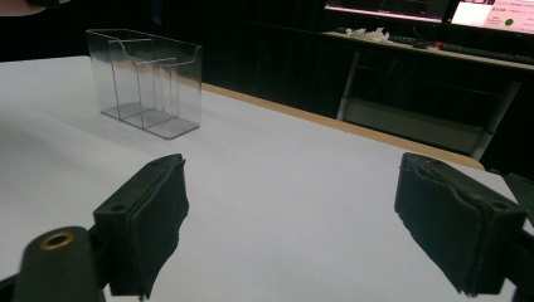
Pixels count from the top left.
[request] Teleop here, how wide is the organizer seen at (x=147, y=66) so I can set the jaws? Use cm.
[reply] 13.5 centimeters or so.
